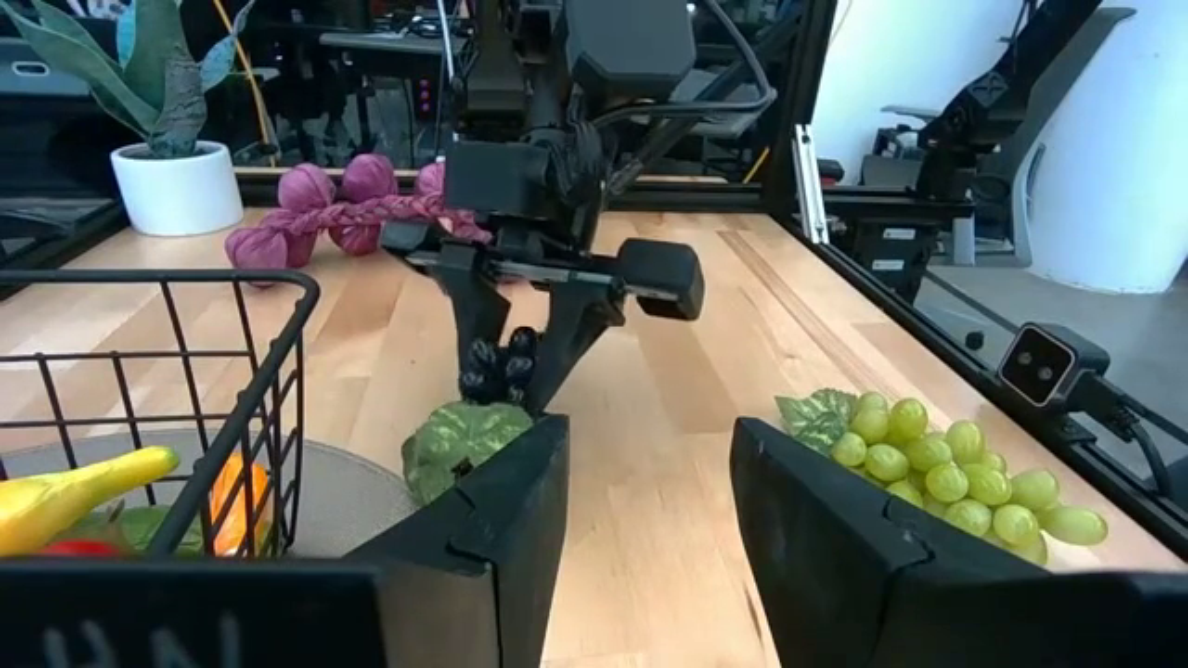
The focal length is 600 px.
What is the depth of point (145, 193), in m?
0.628
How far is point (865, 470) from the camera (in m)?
0.307
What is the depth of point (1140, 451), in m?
0.386
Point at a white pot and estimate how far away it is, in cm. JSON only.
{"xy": [179, 193], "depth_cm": 63.7}
